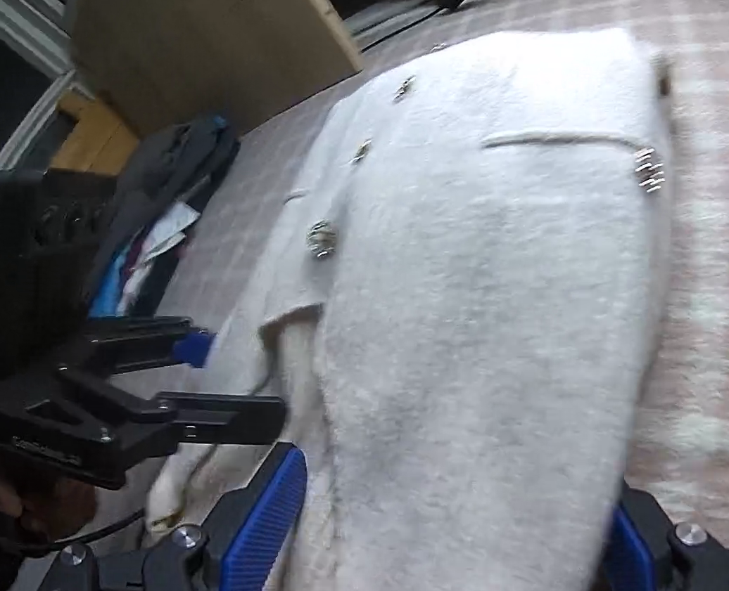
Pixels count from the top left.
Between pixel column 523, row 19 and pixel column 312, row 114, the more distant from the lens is pixel column 312, row 114.
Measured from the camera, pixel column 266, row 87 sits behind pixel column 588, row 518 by 42 cm.
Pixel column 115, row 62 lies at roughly 52 cm from the camera.
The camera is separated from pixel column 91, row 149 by 68 cm.
